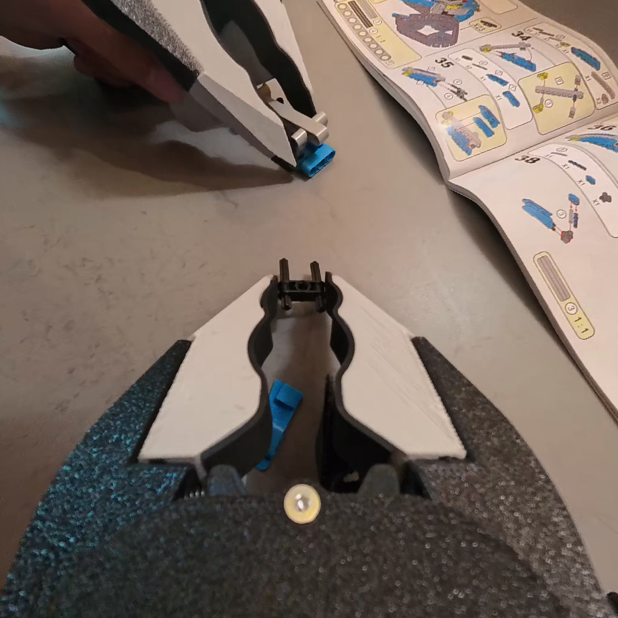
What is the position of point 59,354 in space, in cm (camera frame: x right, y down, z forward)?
(-12.8, 2.3, 15.5)

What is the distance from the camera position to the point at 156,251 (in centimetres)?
17.3

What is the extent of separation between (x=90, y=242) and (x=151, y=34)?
0.358ft

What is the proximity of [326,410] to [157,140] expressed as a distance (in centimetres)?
19.7

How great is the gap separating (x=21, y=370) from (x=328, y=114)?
0.753 feet

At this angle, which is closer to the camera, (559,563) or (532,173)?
(559,563)

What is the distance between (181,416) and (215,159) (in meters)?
0.17

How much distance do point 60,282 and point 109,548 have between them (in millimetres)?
169

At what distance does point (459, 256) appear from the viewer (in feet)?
0.56

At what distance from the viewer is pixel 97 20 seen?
0.14 m

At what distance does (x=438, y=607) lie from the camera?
4.1cm

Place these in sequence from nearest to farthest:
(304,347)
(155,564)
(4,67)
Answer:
(155,564), (304,347), (4,67)

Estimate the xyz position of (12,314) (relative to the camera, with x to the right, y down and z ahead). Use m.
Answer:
(-0.159, 0.003, 0.162)

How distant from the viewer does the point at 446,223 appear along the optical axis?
176 millimetres

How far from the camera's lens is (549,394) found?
14.8 centimetres

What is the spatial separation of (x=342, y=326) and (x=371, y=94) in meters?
0.19

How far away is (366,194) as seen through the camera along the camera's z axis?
0.601 ft

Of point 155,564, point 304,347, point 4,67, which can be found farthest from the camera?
point 4,67

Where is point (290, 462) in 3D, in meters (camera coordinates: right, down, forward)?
(-0.008, 0.070, 0.140)

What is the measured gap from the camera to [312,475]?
0.455 ft

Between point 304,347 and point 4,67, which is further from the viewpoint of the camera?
point 4,67

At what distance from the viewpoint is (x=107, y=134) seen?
19.8 centimetres
